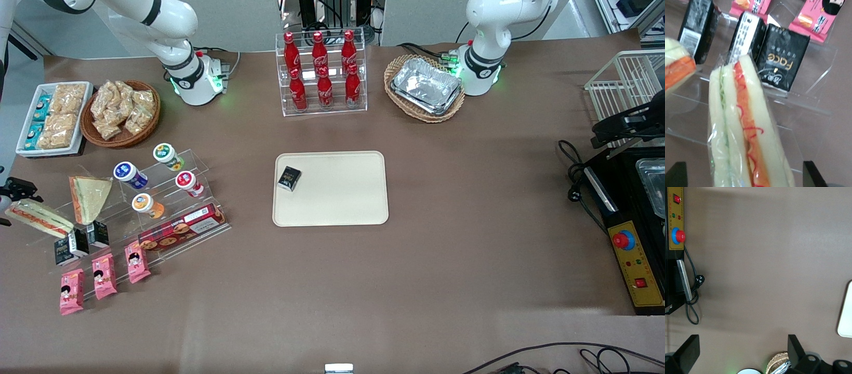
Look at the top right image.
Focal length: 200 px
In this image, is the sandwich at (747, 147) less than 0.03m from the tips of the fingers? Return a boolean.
True

